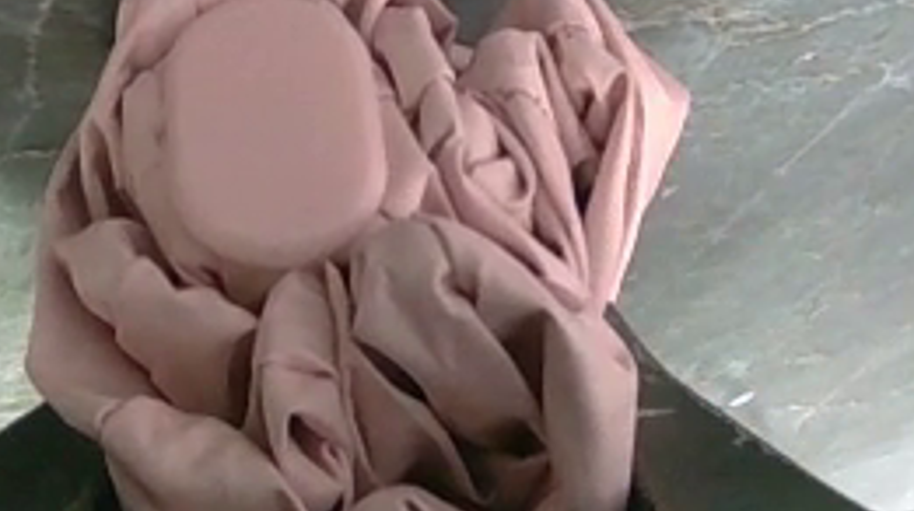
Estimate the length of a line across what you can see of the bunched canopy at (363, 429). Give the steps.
Physical span ≈ 4.2 cm
Edges: (33, 382), (633, 468)
Span in pixels = √((633 - 33)² + (468 - 382)²) = 606 px
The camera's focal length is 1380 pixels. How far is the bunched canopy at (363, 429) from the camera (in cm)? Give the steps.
Depth = focal length · physical span / span in pixels = 1380 · 4.2 / 606 = 9.6 cm
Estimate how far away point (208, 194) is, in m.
0.09
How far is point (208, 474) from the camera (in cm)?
8.9
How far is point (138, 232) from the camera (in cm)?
9.8
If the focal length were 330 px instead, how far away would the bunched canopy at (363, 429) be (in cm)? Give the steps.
Depth = focal length · physical span / span in pixels = 330 · 4.2 / 606 = 2.3 cm
